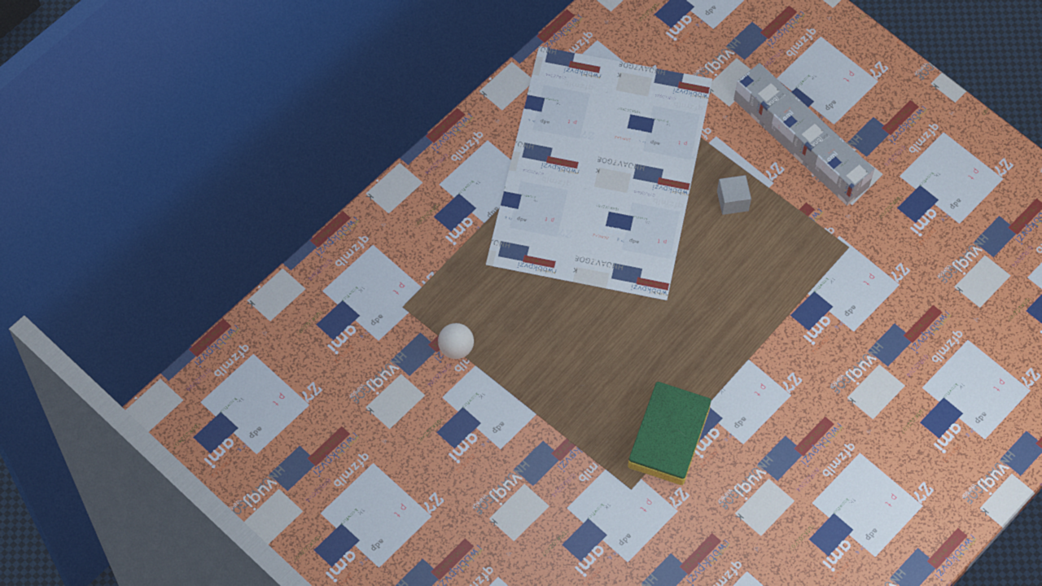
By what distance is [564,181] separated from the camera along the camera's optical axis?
9.200 ft

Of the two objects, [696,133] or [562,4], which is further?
[562,4]

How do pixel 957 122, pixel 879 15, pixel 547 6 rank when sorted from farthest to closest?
pixel 879 15 → pixel 547 6 → pixel 957 122

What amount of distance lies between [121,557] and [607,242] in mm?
694

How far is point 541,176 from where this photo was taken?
2.806 m

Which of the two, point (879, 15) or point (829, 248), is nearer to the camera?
point (829, 248)

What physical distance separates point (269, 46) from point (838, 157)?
0.670 meters

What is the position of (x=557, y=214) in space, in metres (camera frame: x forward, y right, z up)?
(2.785, 0.042, 0.091)

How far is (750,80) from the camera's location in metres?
2.814

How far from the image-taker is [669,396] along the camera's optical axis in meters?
2.661

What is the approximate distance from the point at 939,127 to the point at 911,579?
56.2cm

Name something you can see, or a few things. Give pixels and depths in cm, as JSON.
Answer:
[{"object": "block", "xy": [733, 194], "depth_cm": 276.4}]

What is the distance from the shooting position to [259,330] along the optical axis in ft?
8.919

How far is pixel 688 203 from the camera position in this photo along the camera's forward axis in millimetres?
2794

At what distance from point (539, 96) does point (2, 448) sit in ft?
2.610

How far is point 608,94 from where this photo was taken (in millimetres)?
2854

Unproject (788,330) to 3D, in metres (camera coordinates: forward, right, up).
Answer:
(2.727, 0.302, -0.043)

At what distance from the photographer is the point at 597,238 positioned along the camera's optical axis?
2772 millimetres
